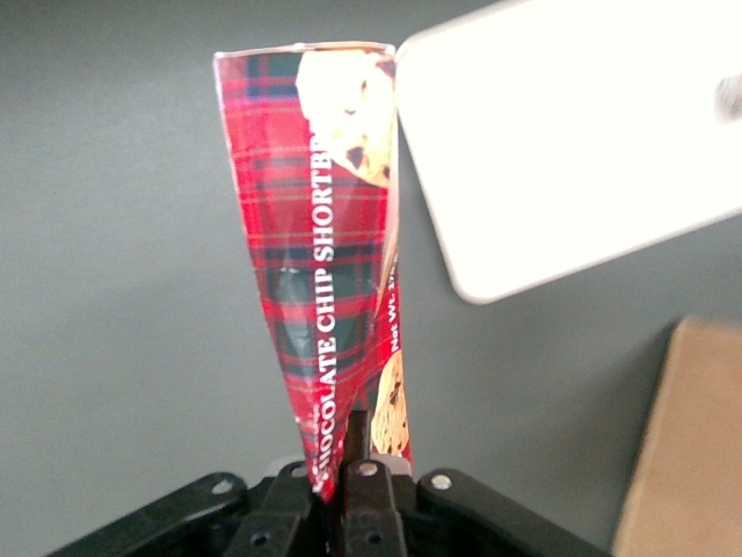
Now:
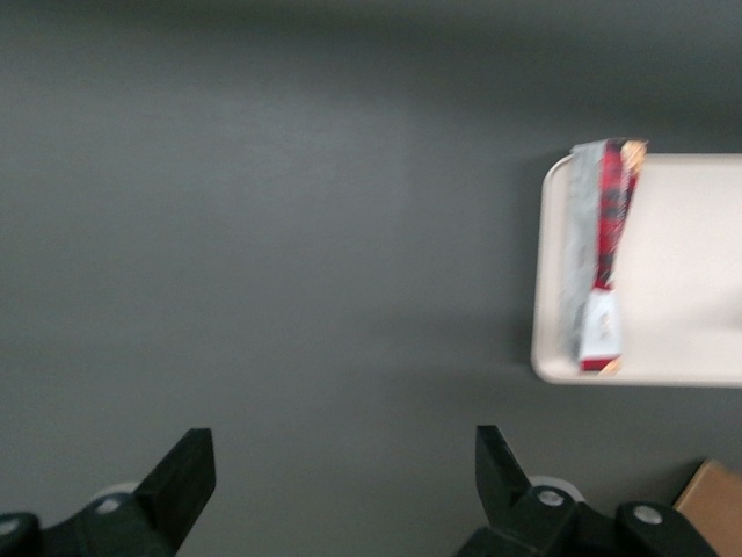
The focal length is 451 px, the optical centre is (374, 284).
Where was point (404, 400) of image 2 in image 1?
hidden
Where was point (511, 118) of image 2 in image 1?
[329, 15]
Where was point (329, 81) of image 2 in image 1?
[102, 50]
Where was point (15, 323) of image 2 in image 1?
out of view
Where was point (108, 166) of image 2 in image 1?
out of view
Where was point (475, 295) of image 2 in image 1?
hidden
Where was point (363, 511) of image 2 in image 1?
hidden
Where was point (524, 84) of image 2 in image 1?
out of view
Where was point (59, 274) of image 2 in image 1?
out of view
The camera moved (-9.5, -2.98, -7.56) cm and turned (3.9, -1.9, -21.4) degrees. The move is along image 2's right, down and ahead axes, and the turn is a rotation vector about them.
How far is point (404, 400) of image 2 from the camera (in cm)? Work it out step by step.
In image 1: hidden, so can't triangulate
Estimated depth: about 55.8 cm
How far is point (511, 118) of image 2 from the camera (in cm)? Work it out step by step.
In image 1: (329, 15)
Lens distortion: small
Corrected for the turn = (329, 15) rotated by (-3.9, 1.9, 21.4) degrees = (437, 59)
Disparity in x = 437 - 511 = -74 px
Pixels from centre = 437 - 374 = 63 px
Depth = (focal length * move right - pixels from centre * move ahead) / disparity = (451 * (-9.5) - 63 * (-7.56)) / (-74) = (-4284.5 - (-476.28)) / (-74) = -3808.22 / (-74) = 51.5 cm
